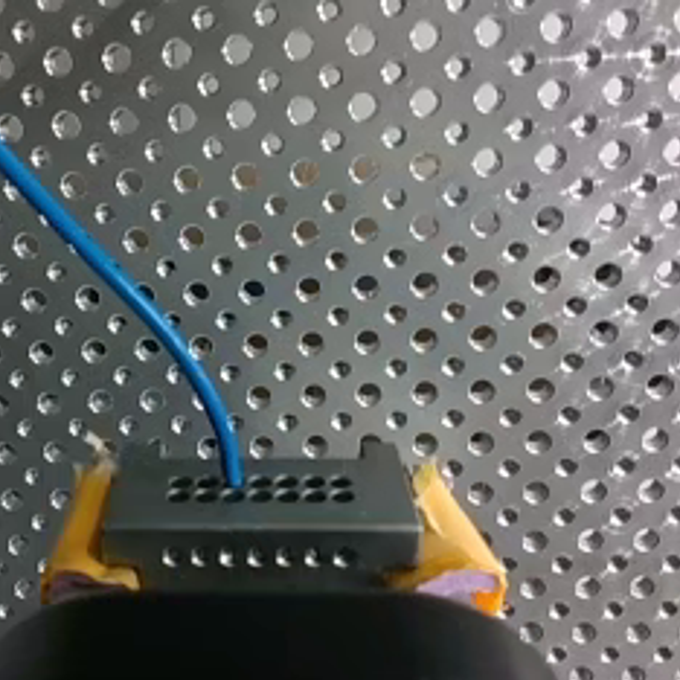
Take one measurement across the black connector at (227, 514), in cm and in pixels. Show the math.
Real size ≈ 4.0 cm
Endpoints: (106, 514), (417, 514)
Size in the image = 417 - 106 = 311 px
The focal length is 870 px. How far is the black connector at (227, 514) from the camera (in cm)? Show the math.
Distance from the camera = focal length × real size / size in the image = 870 × 4.0 / 311 = 11.2 cm
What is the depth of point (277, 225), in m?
0.302
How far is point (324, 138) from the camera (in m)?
0.293
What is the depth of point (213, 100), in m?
0.291
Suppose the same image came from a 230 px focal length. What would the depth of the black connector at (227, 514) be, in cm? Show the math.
Distance from the camera = focal length × real size / size in the image = 230 × 4.0 / 311 = 3.0 cm
